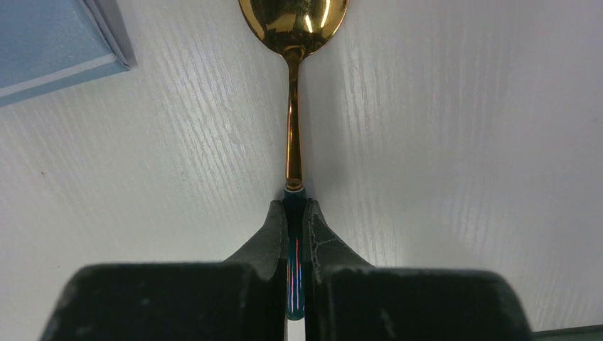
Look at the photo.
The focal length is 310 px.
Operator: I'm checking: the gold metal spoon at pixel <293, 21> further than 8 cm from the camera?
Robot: Yes.
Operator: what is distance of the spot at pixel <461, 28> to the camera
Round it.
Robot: It's about 12 cm away.
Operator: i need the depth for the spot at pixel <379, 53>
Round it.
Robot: About 12 cm.
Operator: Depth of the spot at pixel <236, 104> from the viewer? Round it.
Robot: Around 13 cm.
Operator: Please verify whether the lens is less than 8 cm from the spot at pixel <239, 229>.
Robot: No.
